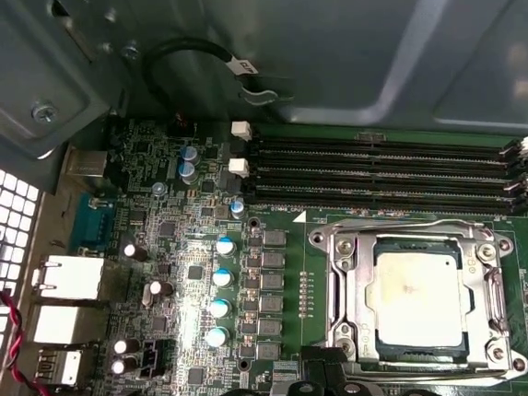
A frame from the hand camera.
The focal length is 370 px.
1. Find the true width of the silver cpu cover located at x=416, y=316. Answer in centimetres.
approximately 8.2 cm
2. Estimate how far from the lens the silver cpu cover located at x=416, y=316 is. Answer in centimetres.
approximately 16.5 cm
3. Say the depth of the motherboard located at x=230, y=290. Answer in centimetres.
approximately 17.3 cm
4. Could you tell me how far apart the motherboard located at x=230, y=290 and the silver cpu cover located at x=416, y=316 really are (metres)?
approximately 0.087 m
